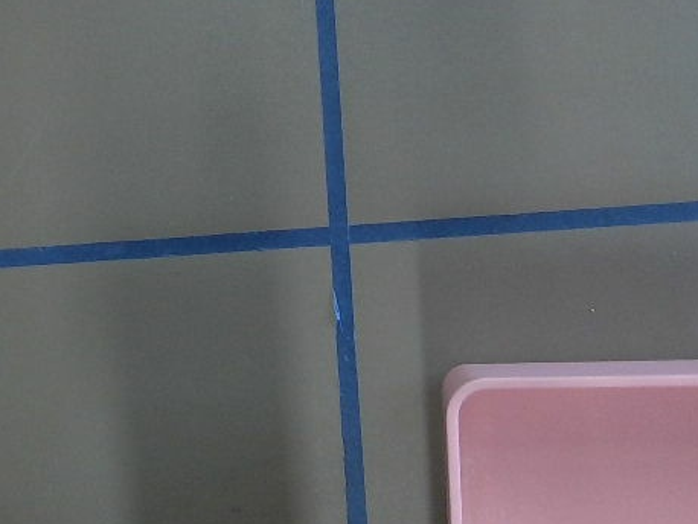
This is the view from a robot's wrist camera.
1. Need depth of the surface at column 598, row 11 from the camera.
369 mm
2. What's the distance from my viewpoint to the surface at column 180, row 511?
376 mm
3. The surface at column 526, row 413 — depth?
368 mm
